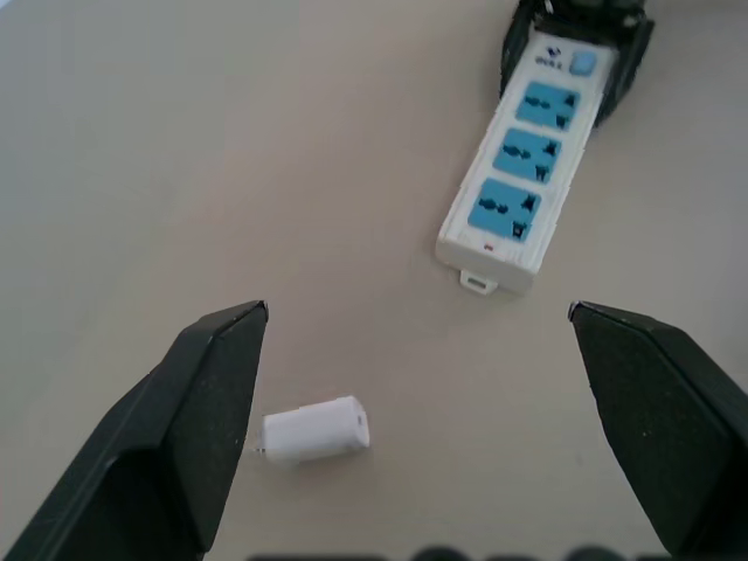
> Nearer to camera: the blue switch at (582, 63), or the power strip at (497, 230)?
the power strip
